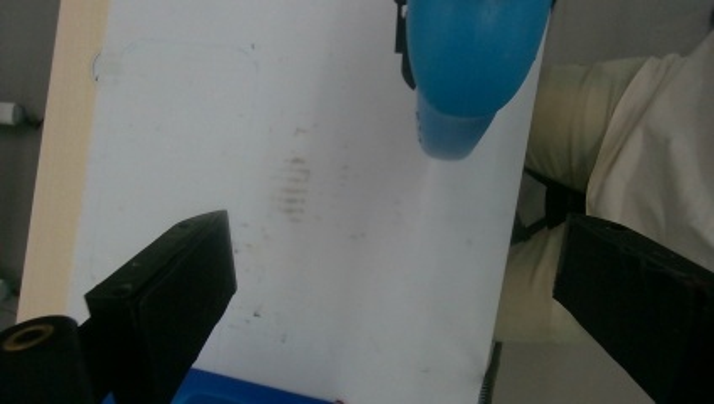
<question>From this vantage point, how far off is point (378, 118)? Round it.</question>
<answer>Point (378, 118) sits about 40 cm away.</answer>
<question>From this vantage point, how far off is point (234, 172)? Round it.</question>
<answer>Point (234, 172) sits about 42 cm away.</answer>
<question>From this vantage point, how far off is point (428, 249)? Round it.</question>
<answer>Point (428, 249) sits about 39 cm away.</answer>
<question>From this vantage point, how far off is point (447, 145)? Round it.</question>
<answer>Point (447, 145) sits about 22 cm away.</answer>
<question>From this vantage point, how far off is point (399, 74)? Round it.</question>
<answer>Point (399, 74) sits about 39 cm away.</answer>
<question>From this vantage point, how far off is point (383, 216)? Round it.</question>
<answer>Point (383, 216) sits about 40 cm away.</answer>
